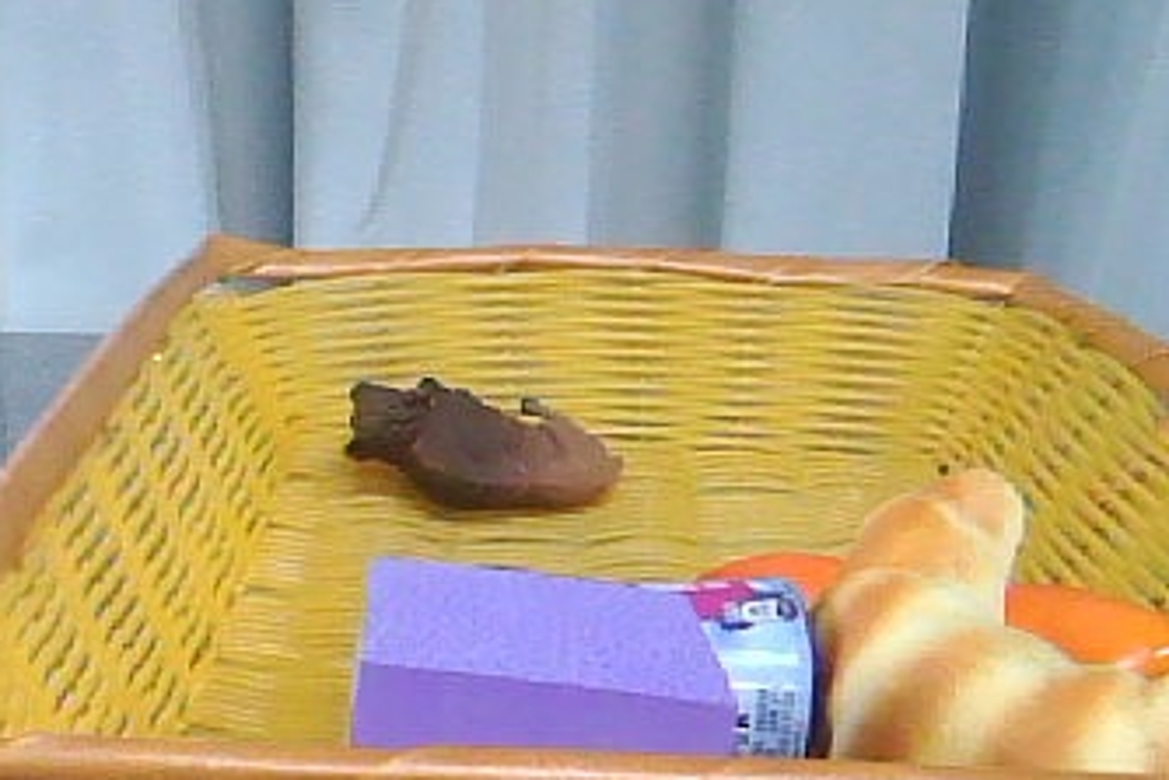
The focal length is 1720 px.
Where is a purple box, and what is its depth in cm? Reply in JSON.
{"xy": [481, 652], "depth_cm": 28.1}
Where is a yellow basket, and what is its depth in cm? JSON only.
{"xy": [106, 683], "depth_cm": 35.1}
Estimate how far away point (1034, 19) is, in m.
0.69
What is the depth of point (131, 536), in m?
0.40
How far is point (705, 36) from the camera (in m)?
0.71
